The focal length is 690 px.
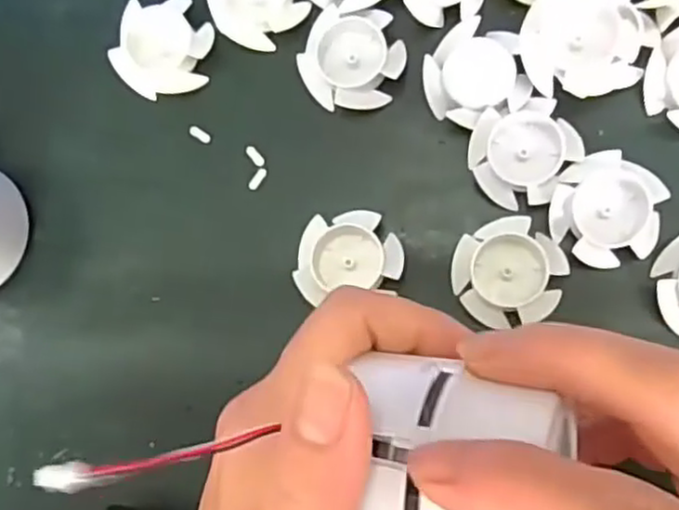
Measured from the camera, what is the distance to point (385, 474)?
151mm

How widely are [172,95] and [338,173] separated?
0.08 m

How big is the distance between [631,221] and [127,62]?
21.1 centimetres

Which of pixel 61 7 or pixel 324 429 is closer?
pixel 324 429

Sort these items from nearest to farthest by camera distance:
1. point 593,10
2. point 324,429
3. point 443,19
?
1. point 324,429
2. point 593,10
3. point 443,19

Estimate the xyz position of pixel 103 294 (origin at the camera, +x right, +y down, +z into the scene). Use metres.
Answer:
(-0.098, 0.017, 0.291)

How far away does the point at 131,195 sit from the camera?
0.961 ft

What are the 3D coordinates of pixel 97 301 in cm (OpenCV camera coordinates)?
(-10.0, 2.0, 29.1)

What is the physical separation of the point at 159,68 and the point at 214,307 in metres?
0.10

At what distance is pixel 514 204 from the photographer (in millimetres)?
264

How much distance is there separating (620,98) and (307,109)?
12.4 centimetres

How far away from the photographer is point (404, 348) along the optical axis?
0.18m

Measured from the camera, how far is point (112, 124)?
29.8 cm

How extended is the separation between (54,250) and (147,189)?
0.05m

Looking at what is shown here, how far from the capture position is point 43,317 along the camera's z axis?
29.3cm

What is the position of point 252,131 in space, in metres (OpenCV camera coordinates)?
(-0.036, -0.051, 0.288)

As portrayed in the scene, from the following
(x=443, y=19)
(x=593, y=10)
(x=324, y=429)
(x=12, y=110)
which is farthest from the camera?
(x=12, y=110)

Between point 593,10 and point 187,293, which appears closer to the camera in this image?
point 593,10

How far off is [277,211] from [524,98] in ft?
0.35

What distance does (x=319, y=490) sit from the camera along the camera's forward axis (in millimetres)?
134

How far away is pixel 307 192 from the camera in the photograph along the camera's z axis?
28.4cm

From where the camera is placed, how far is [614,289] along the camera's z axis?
25.6cm

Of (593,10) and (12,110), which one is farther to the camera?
(12,110)
